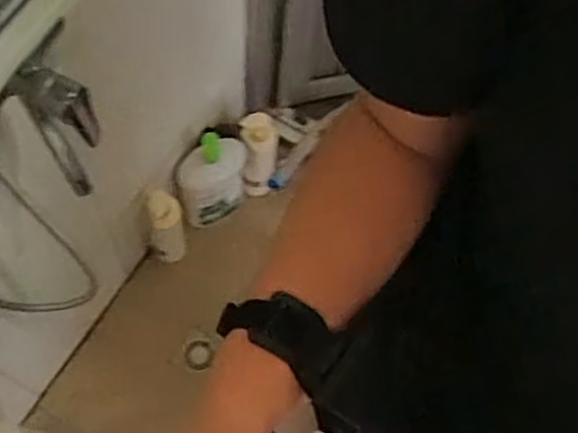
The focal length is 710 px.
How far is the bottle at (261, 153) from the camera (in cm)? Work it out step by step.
Opposite edges: (257, 111), (264, 195)
Physical size: about 18.4 cm
Size in pixels = sqrt((264 - 257)^2 + (195 - 111)^2) = 84 px
Depth = focal length * physical size / size in pixels = 710 * 18.4 / 84 = 155.5 cm
